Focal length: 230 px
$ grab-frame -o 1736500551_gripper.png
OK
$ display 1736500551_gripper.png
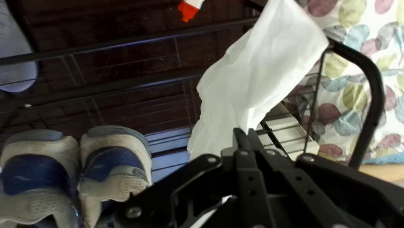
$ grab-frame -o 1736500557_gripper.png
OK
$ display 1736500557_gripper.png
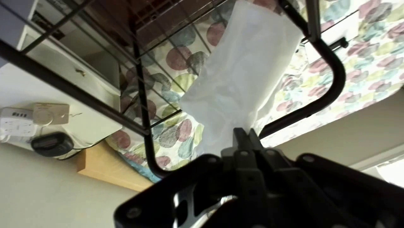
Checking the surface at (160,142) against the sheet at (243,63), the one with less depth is the sheet at (243,63).
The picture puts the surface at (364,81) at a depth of 69.6 inches.
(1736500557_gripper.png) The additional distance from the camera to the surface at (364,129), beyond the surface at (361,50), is 41.6 inches.
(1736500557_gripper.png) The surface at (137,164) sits 49.5 inches from the camera.
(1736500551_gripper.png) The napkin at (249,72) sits 6.3 inches from the camera.
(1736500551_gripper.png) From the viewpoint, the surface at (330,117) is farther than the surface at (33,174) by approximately 37.3 inches.
